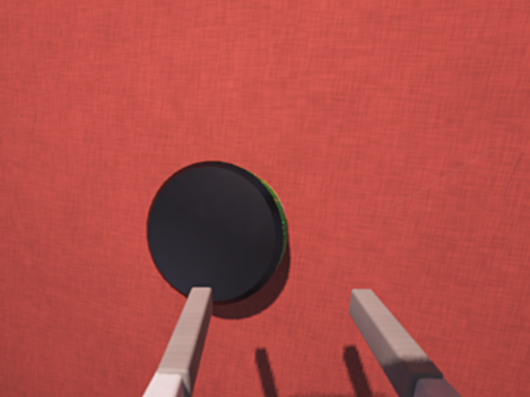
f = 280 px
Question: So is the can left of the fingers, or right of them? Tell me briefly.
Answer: Should be left.

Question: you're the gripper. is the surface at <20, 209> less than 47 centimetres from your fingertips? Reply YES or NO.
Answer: YES.

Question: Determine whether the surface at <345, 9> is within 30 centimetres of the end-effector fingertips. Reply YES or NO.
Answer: YES.

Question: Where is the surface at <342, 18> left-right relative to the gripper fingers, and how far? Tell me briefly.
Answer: Approximately 4.2 centimetres right.

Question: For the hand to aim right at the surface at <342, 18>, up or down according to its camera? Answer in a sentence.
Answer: Nudge it up.

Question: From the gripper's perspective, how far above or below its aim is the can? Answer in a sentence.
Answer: The can is 0.5 centimetres up.

